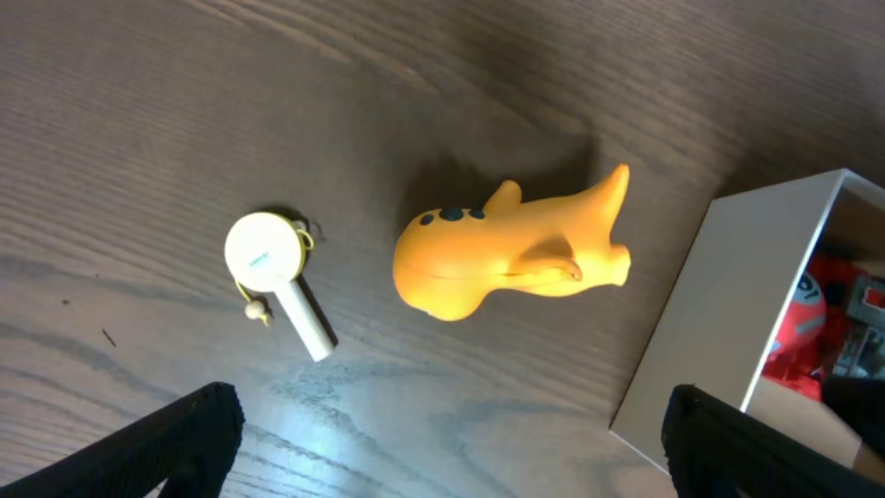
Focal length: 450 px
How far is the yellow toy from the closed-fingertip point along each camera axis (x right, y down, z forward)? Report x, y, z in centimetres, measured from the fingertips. [4.9, -3.4, 15.3]
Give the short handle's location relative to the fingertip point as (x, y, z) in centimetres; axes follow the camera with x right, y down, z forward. [-9.8, -0.5, 19.0]
